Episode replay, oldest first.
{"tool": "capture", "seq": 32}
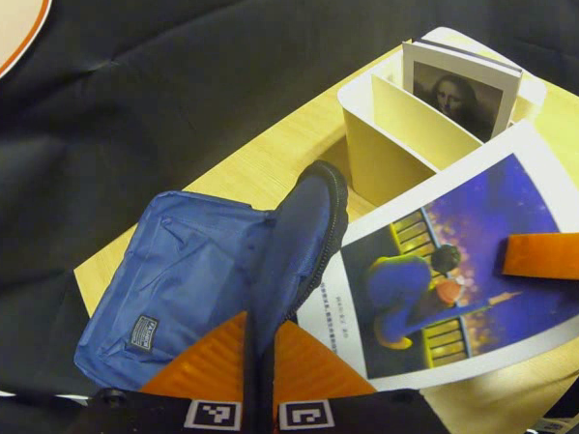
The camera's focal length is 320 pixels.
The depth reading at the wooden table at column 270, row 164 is 57.0 cm.
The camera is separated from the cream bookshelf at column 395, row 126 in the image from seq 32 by 44.1 cm.
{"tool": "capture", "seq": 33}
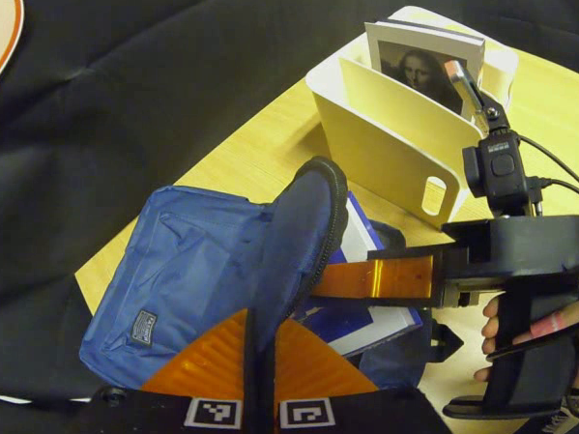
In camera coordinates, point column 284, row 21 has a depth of 47.6 cm.
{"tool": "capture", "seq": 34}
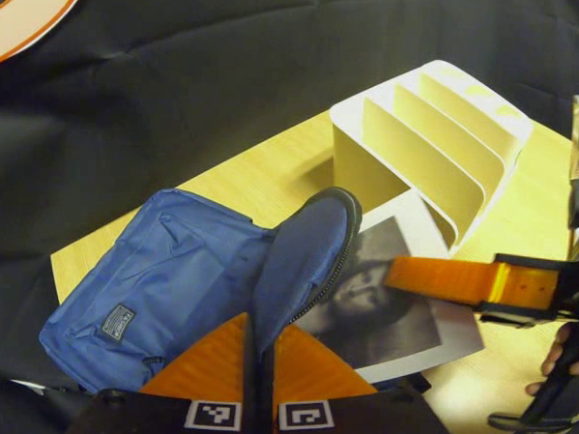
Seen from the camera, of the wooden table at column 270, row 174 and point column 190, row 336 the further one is the wooden table at column 270, row 174.
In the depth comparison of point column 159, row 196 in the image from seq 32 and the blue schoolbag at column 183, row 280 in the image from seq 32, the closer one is the blue schoolbag at column 183, row 280 in the image from seq 32.
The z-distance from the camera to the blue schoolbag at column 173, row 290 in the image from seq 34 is 34.4 cm.
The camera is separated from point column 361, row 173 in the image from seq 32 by 46.4 cm.
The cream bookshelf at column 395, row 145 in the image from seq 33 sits 34.7 cm from the camera.
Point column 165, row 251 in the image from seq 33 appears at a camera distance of 38.5 cm.
